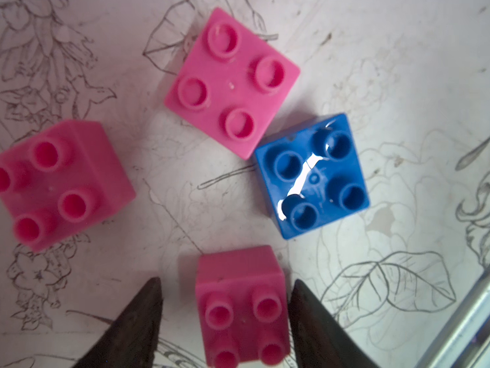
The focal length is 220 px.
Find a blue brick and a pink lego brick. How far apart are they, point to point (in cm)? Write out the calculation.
Blue brick: at (308, 165), depth ≈ 7.2 cm
Pink lego brick: at (236, 79), depth ≈ 6.8 cm
Gap in the image plane ≈ 3.4 cm
Depth gap = 7.2 - 6.8 = 0.4 cm
Straight-line distance = sqrt(gap in the image plane^2 + depth gap^2) = sqrt(3.4^2 + 0.4^2) = 3.4 cm
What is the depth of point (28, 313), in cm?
9.7
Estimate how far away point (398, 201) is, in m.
0.096
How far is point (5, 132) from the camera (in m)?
0.086
